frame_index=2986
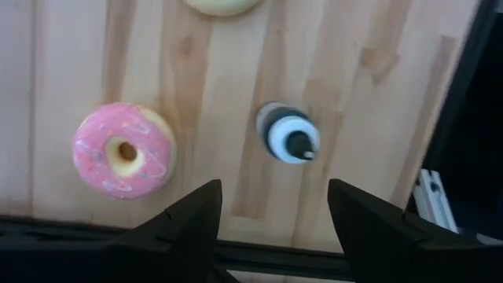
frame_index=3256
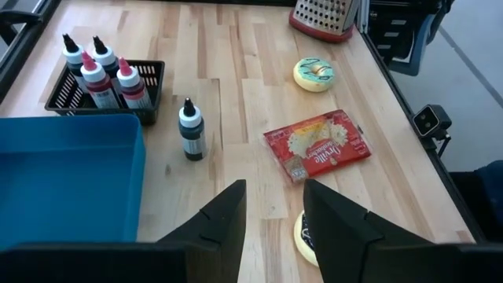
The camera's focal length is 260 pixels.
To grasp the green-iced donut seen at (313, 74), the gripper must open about 3.2 inches.
